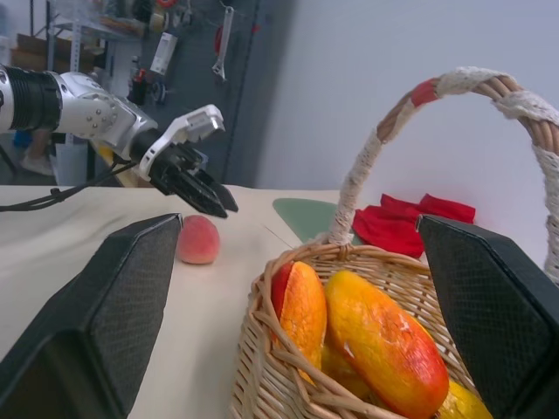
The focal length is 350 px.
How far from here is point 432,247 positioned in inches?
3.73

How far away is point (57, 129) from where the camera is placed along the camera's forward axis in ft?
1.092

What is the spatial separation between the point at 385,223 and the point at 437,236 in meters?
0.601

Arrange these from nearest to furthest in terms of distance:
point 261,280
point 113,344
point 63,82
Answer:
point 113,344 < point 261,280 < point 63,82

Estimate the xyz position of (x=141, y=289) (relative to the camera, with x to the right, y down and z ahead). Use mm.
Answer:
(-28, 17, 72)

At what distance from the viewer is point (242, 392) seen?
0.206 m

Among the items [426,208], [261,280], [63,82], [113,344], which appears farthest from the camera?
[426,208]

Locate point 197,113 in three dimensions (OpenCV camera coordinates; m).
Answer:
(-0.085, -0.104, 0.381)

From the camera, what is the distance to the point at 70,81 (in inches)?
13.21

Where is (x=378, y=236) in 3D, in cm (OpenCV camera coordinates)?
(18.8, 5.3, 62.3)

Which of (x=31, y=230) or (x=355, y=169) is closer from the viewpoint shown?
(x=355, y=169)

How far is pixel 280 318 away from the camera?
0.683 ft

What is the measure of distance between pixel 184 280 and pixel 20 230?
0.646ft

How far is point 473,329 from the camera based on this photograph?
73mm

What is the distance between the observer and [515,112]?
0.171m

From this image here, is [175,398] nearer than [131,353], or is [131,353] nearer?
[131,353]

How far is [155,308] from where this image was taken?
3.15 inches

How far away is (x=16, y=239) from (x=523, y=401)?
446 mm

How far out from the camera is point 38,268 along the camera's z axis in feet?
1.109

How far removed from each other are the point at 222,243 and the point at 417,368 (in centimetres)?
30.8

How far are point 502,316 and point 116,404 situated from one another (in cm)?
7.4

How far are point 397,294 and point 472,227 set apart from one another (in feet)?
0.808

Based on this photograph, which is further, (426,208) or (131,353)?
(426,208)
